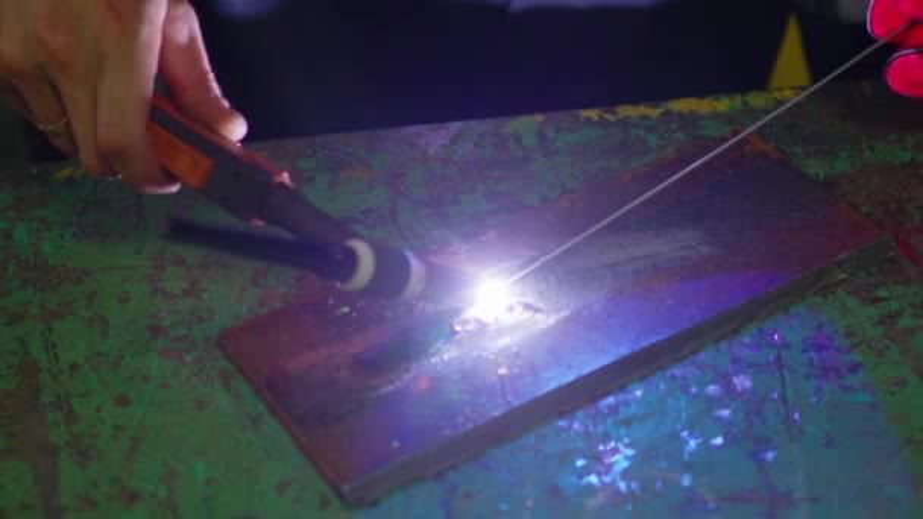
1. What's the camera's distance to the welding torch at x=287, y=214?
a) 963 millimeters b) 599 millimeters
b
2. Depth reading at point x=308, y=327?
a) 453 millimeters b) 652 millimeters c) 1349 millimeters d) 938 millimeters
b
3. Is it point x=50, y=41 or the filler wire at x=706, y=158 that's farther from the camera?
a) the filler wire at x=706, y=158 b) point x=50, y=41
a
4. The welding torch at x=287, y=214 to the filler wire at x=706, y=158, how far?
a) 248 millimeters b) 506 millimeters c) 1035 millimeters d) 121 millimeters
a
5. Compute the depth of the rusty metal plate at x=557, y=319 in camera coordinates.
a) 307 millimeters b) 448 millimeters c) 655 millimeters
c
